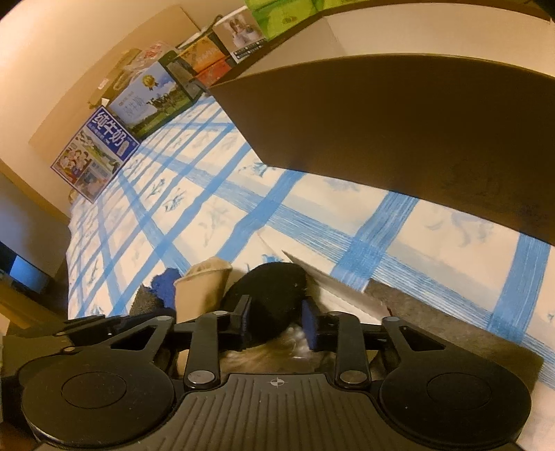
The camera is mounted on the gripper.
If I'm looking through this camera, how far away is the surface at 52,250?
209.0 cm.
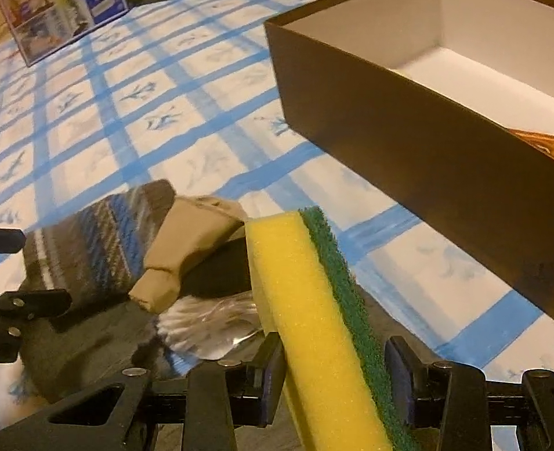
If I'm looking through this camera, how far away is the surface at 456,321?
26.5 cm.
